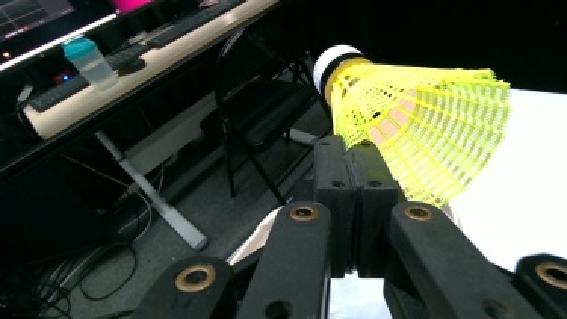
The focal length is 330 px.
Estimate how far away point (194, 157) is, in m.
2.04
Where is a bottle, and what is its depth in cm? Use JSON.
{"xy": [92, 61], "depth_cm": 100.7}
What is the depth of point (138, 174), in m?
1.49
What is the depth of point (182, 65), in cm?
98.6
